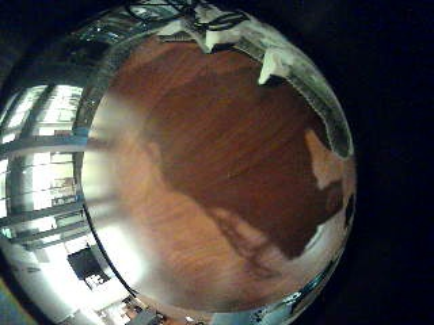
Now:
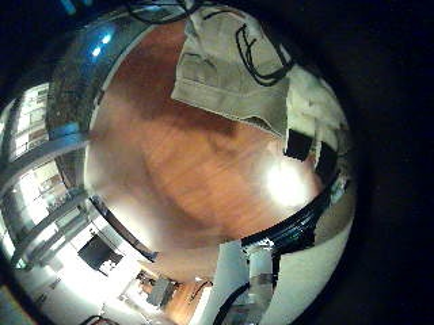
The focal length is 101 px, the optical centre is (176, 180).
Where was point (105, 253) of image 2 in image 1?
[95, 268]
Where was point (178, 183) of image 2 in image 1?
[156, 197]
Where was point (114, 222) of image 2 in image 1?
hidden
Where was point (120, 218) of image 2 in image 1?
[98, 237]
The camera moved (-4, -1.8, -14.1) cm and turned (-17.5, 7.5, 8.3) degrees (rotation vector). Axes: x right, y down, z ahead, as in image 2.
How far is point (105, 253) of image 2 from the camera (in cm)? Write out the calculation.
In image 1: (95, 268)
Lens distortion: too large to triangulate
Depth by eye ~ 315.0 cm
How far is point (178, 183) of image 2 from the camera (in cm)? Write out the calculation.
In image 1: (156, 197)
Lens distortion: small
Without the rotation = (156, 197) rotated by (17.5, -7.5, -8.3) degrees = (143, 170)
Disparity in x = 143 - 178 = -35 px
Pixels from centre = 143 - 176 = -33 px
Depth = (focal length * move right - pixels from centre * move ahead) / disparity = (101 * (-4) - (-33) * (-14.1)) / (-35) = (-404 - 465.3) / (-35) = -869.3 / (-35) = 24.8 cm
